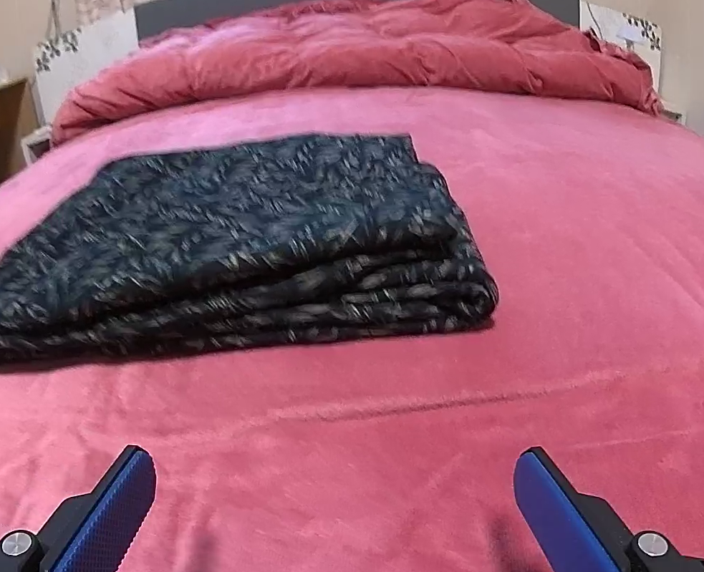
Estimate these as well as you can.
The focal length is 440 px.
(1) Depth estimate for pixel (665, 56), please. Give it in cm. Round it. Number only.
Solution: 164
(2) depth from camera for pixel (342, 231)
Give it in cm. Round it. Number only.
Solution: 21
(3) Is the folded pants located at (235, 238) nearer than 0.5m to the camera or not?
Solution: Yep.
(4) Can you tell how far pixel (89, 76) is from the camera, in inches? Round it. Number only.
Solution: 58
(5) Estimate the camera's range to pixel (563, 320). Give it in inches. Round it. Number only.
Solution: 9
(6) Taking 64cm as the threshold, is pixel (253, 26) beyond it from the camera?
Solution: Yep.
